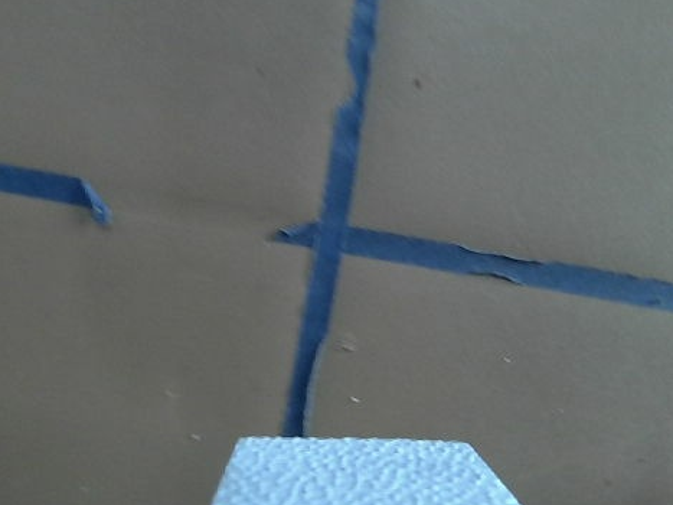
> Between the surface at x=340, y=62 and the surface at x=437, y=471, what's the distance? Use a full sentence.
In the real scene, the surface at x=340, y=62 and the surface at x=437, y=471 are separated by 16.8 cm, point to point.
> Tell me how far into the scene the surface at x=398, y=306 sits, measured from the camera. Use a full sentence.
The distance from the camera to the surface at x=398, y=306 is 23.0 cm.
> Tell me the distance from the viewpoint to the surface at x=482, y=332. Use a full sentence.
Judging by eye, the surface at x=482, y=332 is 23.0 cm from the camera.
